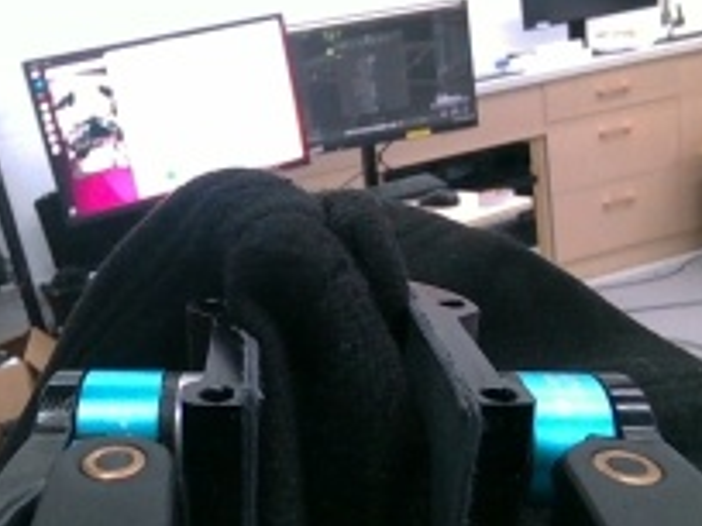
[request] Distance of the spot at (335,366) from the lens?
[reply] 0.09 m
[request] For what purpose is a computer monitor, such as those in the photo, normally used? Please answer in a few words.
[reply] Displaying visual output from a computer
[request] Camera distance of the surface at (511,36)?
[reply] 3.36 m
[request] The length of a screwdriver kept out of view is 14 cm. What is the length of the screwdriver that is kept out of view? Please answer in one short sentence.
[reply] The screwdriver is 14 cm long.
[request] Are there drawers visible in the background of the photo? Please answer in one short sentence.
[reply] Yes, there are drawers in the background.
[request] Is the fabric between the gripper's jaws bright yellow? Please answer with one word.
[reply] No
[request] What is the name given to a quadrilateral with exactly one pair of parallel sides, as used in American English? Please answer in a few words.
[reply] A trapezoid
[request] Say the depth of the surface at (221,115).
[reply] 1.78 m
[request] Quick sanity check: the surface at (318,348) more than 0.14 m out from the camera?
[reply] Nope
